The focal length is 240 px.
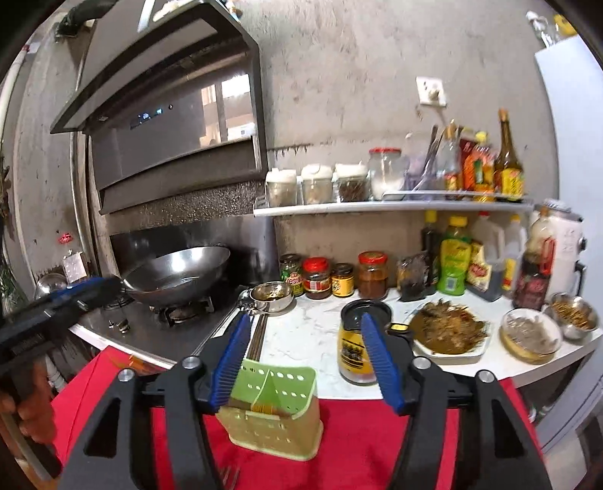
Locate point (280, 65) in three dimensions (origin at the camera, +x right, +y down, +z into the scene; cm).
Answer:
(-6.6, -56.3, 57.5)

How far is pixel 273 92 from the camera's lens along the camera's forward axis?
1.996 ft

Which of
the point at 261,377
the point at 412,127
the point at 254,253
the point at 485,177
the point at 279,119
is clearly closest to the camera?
the point at 261,377

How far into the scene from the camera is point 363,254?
0.664m

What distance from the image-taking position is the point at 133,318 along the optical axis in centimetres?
61.4

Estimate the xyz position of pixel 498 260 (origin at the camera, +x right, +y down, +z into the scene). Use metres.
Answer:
(0.569, 0.035, 0.501)

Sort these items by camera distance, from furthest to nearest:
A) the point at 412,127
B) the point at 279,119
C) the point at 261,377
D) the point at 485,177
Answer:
the point at 279,119 → the point at 412,127 → the point at 485,177 → the point at 261,377

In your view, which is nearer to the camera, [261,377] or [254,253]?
[261,377]

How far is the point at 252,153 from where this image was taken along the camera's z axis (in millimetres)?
651

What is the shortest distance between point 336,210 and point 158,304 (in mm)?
513

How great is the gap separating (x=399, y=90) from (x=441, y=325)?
0.638 metres

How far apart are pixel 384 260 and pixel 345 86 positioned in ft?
1.692

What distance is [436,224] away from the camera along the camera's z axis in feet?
1.958

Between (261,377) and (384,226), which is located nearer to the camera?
(261,377)

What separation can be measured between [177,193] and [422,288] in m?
0.854

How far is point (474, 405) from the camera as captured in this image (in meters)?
0.049

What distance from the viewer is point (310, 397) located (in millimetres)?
215

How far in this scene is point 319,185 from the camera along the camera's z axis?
0.574m

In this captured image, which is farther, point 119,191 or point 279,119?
point 119,191

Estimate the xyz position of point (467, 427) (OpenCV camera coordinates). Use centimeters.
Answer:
(5.7, 6.1, 4.6)

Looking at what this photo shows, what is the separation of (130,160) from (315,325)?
905 mm

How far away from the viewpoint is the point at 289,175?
58.7cm

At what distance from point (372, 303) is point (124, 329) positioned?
69.8cm
